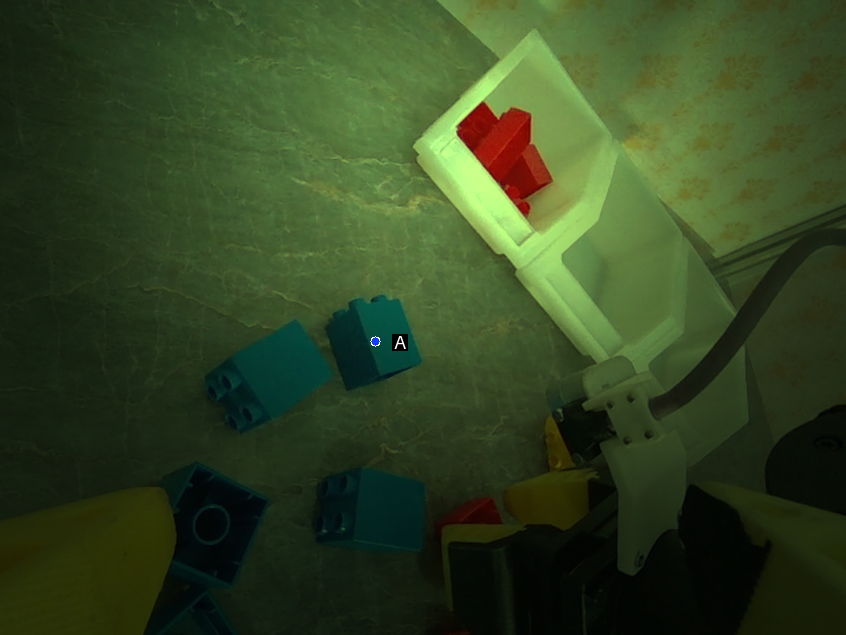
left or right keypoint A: Left.
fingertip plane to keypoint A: 166 mm.
